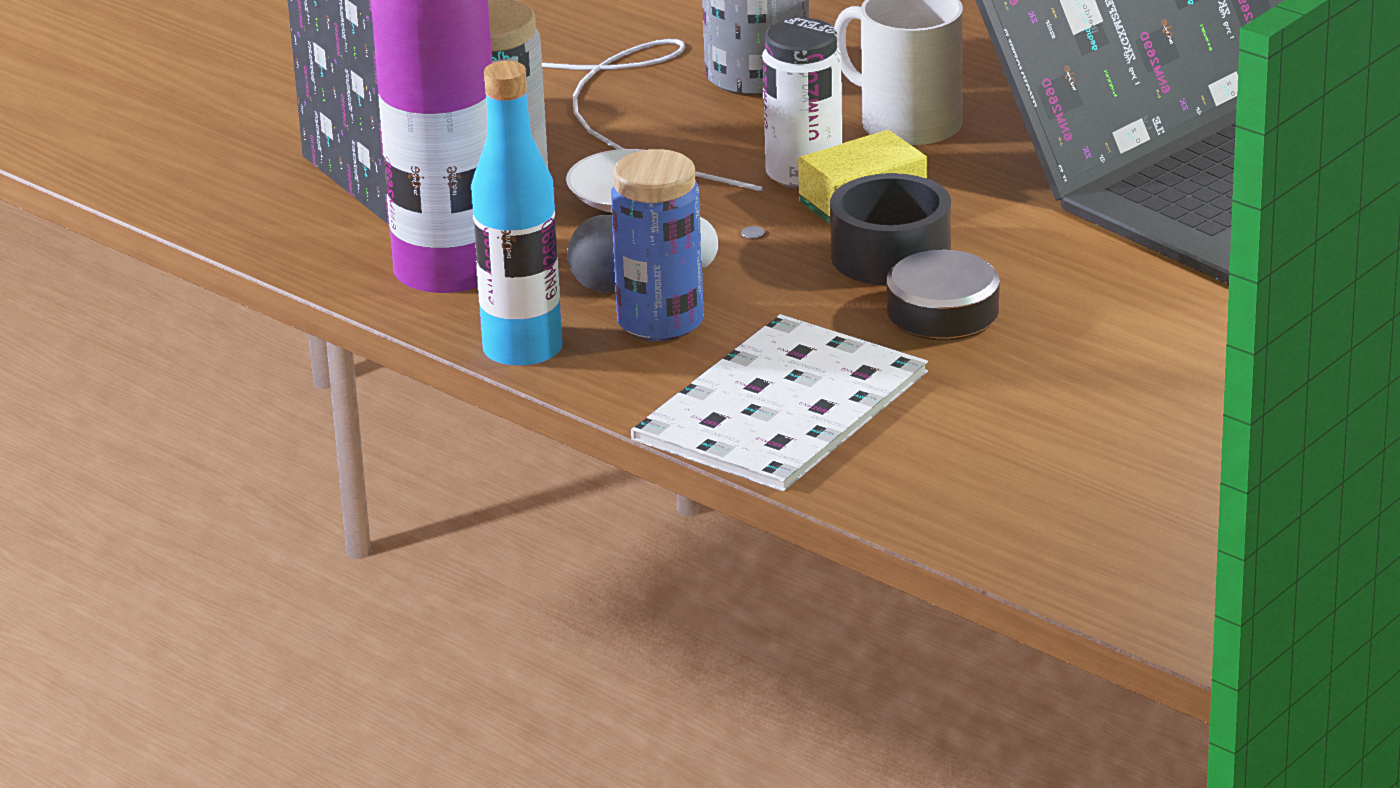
**Question:** What's the z-distance of the book at column 780, row 402 from the camera? Round it.
**Answer:** Approx. 2.8 meters.

**Question:** Let me know the depth of the jar at column 657, row 245. Round it.
**Answer:** Approx. 2.9 meters.

**Question:** Where along the depth axis is the bottle at column 515, row 229, counting from the camera? Round it.
**Answer:** Approx. 2.9 meters.

**Question:** Does the gap between the lens and the can at column 942, row 294 exceed 2 meters?
**Answer:** Yes.

